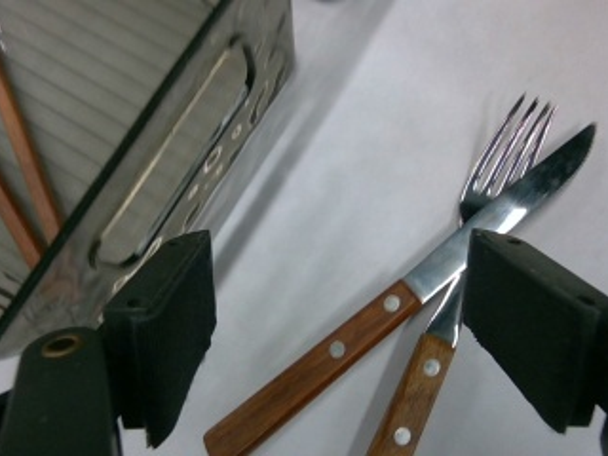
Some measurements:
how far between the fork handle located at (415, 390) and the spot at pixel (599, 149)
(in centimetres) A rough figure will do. 13 centimetres
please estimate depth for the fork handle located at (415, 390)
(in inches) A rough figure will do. 6 inches
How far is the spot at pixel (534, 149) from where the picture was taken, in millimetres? 179 millimetres
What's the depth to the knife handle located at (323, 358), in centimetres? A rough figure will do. 16 centimetres
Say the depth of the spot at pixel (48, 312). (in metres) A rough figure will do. 0.11 metres
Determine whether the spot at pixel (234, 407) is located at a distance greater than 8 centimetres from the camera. Yes
